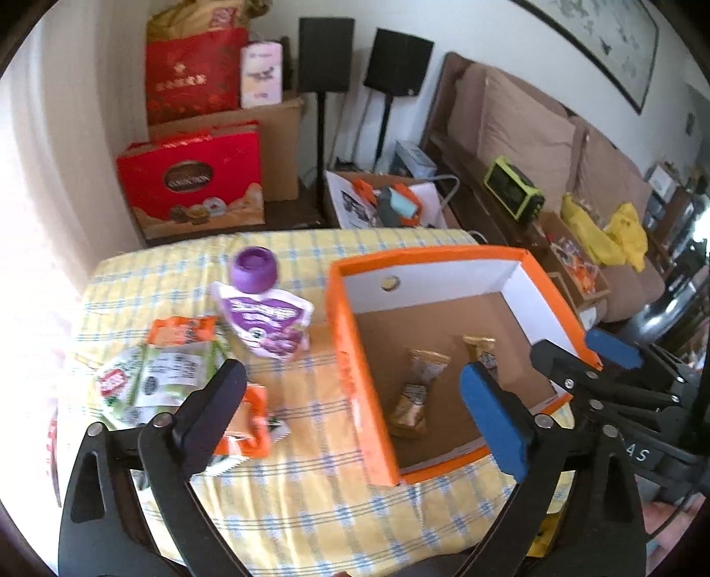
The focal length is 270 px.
> Is it pixel x=394, y=235 or pixel x=408, y=410 that's closer to the camera?
Pixel x=408, y=410
> What is the distance between the camera and pixel x=220, y=491? A rough figure will do. Write numbers in words.
Six inches
> What is the range offset of pixel x=220, y=265 behind pixel x=172, y=377? A rough figure will do. Write numbers in words.
Five inches
> Depth reading at pixel x=439, y=397? A rough figure will do. Write numbers in words.
Nine inches
> How far off is pixel x=135, y=356 from whoever took this picture? A rough figure will do. Write numbers in words.
Eight inches
> How far apart are pixel x=135, y=356 and pixel x=439, y=397 in real space, point to point? A rough figure will do. Write numbers in words.
Twelve inches
